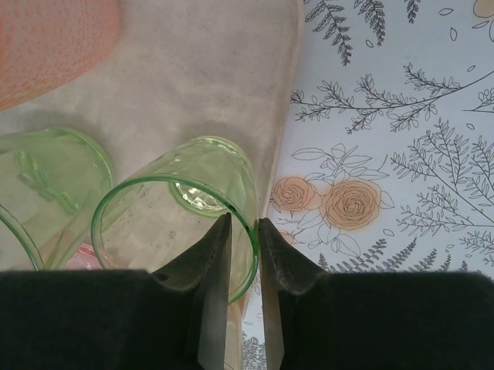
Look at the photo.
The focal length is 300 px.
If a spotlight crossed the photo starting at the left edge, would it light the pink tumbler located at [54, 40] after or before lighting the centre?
before
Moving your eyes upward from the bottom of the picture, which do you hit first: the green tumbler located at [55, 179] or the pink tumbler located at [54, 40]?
the green tumbler
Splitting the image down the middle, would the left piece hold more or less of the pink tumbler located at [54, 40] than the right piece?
more
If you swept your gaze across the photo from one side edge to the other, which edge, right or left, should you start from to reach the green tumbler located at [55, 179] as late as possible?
right
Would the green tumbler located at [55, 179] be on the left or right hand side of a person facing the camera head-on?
right
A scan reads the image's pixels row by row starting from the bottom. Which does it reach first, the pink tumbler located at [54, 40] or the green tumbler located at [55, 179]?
the green tumbler
